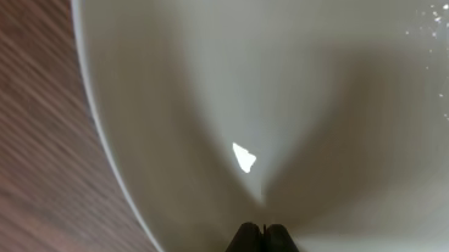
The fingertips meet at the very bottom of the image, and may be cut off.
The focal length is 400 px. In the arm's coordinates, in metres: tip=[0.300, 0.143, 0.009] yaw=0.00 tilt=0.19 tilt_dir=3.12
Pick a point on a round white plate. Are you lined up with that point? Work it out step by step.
Round white plate: at (365, 57)
Spot straight below the gripper: (270, 200)
Gap right in the image ≈ 0.020 m
Gap up in the image ≈ 0.043 m
Image right, in the arm's axes = (cos(yaw), sin(yaw)) = (cos(0.00), sin(0.00)) = (1.000, 0.000)
Image up, in the arm's axes = (-sin(yaw), cos(yaw)) = (0.000, 1.000)
Move = gap right × image right + gap up × image up = 0.020 × (1.000, 0.000) + 0.043 × (0.000, 1.000) = (0.020, 0.043) m
New position = tip + move = (0.300, 0.143) + (0.020, 0.043) = (0.320, 0.186) m
Length of the move = √(0.020² + 0.043²) = 0.047 m
Lined up (within 0.02 m)? 0.047 ≥ 0.02, so no
